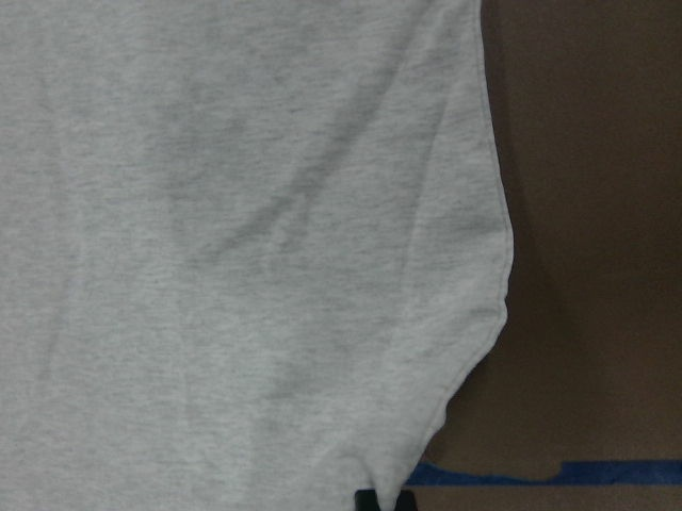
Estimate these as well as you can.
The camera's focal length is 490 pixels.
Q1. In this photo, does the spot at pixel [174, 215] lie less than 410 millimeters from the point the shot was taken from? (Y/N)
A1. Y

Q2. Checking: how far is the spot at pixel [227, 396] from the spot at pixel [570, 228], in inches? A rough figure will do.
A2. 6 inches

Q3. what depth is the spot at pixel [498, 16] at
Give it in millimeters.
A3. 197 millimeters

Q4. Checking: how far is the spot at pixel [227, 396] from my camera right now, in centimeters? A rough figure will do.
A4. 22 centimeters

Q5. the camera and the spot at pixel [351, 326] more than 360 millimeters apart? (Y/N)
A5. N

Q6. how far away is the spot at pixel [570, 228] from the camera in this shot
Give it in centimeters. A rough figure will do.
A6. 20 centimeters

